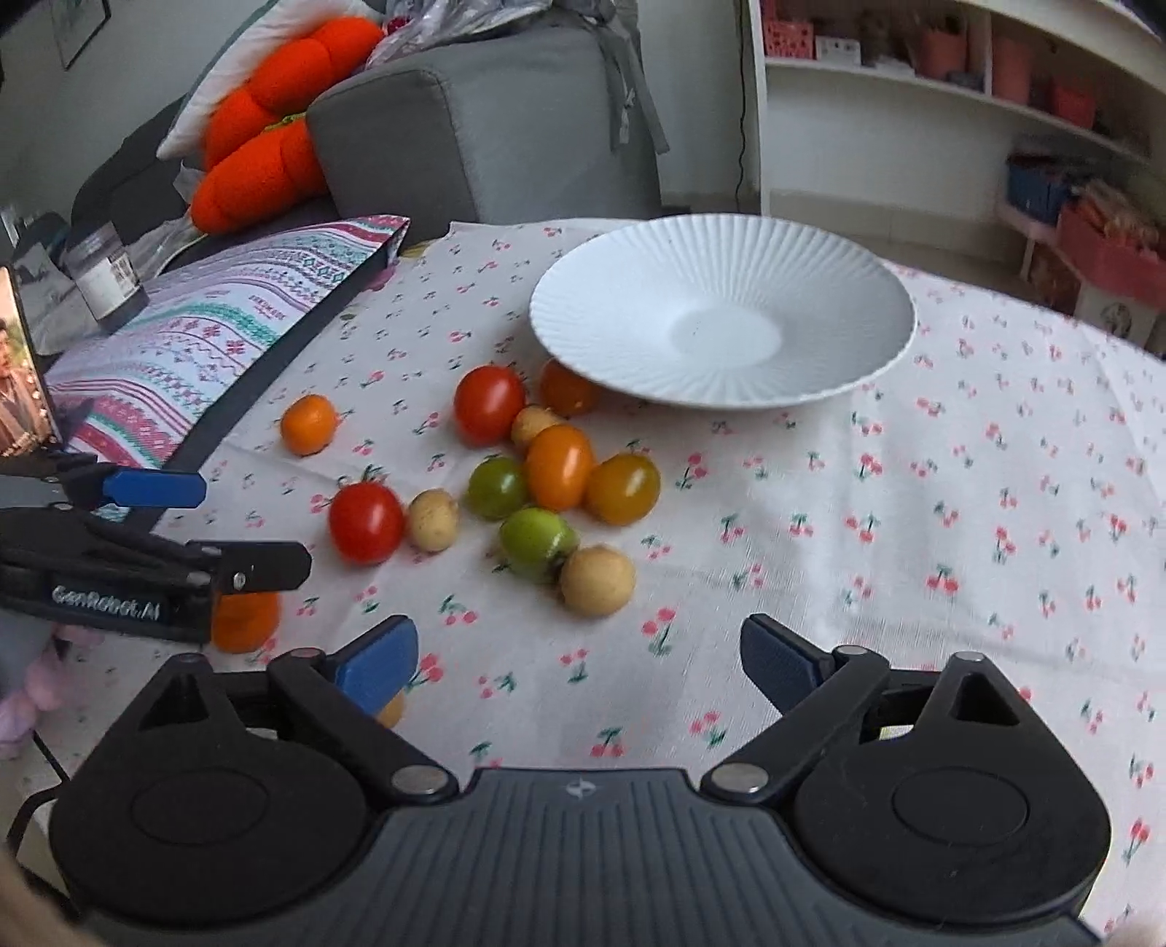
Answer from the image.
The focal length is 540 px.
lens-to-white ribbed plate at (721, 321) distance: 12.2 inches
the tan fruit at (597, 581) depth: 7.6 inches
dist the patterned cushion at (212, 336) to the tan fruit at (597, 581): 14.2 inches
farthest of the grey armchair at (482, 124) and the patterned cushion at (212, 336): the grey armchair
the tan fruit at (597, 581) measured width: 1.1 inches
